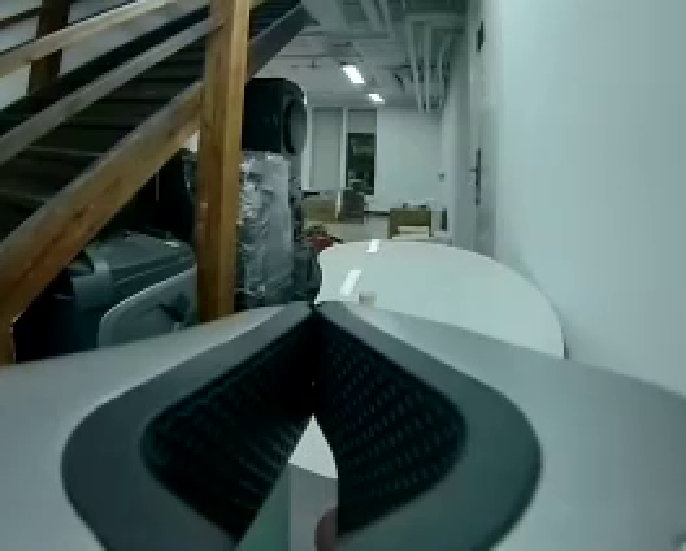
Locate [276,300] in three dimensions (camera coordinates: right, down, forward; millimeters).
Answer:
(-399, 158, 2484)

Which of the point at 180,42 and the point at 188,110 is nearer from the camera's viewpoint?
the point at 180,42

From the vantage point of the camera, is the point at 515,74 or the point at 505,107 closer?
the point at 515,74

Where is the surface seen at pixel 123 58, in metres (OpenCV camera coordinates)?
(-1.416, -1.275, 2.000)

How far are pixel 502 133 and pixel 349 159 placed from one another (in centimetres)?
355.3

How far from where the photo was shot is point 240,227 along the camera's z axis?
7.032ft

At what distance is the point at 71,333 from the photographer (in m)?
1.106

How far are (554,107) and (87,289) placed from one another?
1.325 metres

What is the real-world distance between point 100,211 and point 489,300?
1.175m

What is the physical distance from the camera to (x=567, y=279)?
779 mm

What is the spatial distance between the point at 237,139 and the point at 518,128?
119.5cm

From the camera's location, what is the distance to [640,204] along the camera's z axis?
18.69 inches

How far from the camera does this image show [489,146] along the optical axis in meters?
1.819

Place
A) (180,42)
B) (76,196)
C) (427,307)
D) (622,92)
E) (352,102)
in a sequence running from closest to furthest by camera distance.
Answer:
1. (622,92)
2. (427,307)
3. (76,196)
4. (180,42)
5. (352,102)

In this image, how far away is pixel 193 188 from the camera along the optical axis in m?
2.026

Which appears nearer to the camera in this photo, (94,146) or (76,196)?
(76,196)

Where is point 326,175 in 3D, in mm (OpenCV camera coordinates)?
(-207, -1223, 4828)

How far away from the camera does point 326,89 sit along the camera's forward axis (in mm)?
4108

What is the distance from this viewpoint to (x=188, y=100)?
1473mm

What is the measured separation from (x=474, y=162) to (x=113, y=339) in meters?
2.065

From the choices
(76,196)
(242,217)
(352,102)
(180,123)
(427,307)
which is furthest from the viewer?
(352,102)

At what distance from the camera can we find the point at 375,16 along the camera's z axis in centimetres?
269.2

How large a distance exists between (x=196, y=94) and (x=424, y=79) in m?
2.945
